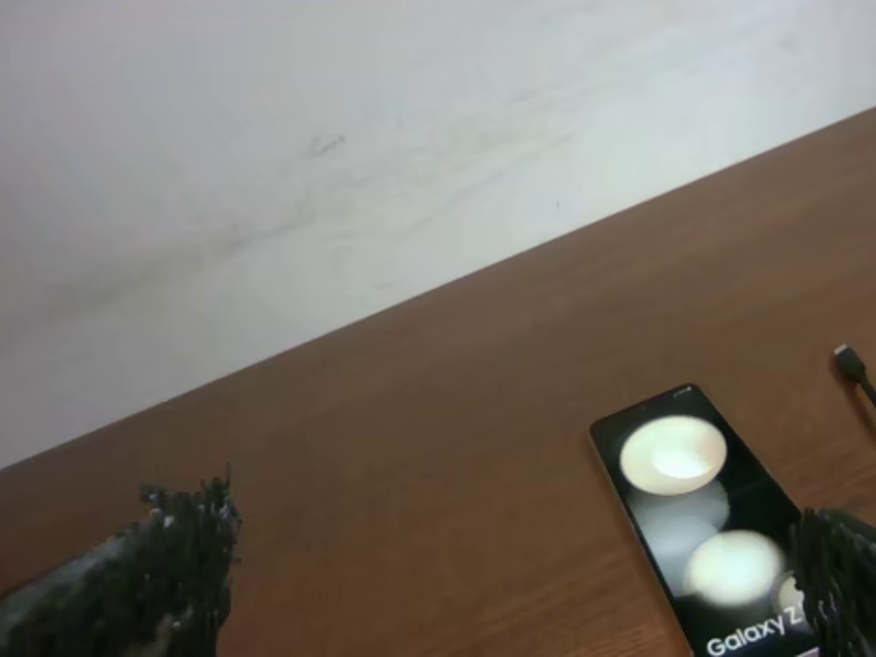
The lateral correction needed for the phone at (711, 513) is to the right.
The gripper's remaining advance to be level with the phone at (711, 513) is 0.15 m.
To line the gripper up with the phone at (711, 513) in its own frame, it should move 0.09 m right and 0.14 m down.
